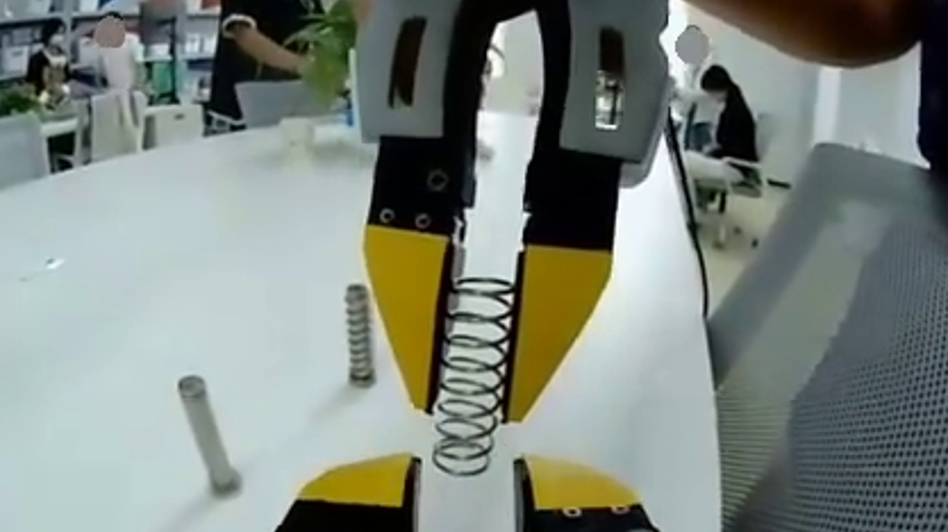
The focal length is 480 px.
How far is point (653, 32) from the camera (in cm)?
10.9
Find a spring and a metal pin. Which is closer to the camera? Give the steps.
Spring: at (474, 353), depth ≈ 11.5 cm
Metal pin: at (221, 471), depth ≈ 16.1 cm
Comparison: 11.5 < 16.1
Closer to the camera: spring
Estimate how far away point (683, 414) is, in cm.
24.0
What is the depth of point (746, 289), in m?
0.322
